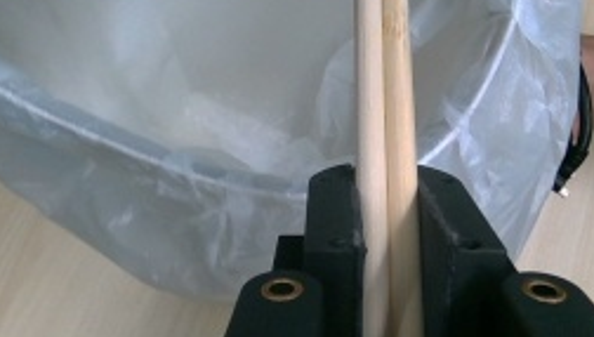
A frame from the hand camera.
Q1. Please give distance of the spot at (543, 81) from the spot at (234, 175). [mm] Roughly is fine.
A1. About 113 millimetres, straight-line.

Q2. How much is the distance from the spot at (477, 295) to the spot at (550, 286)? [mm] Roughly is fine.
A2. Roughly 10 millimetres in a straight line.

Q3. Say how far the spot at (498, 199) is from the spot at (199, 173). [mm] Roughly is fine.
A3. Around 92 millimetres, point to point.

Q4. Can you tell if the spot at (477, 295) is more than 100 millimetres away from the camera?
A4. No

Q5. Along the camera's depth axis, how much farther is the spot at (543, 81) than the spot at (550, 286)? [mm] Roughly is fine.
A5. Just about 107 millimetres.

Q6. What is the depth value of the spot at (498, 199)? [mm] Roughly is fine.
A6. The spot at (498, 199) sits about 156 millimetres away.

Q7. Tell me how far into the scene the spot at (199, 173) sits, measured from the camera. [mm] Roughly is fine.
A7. 157 millimetres.

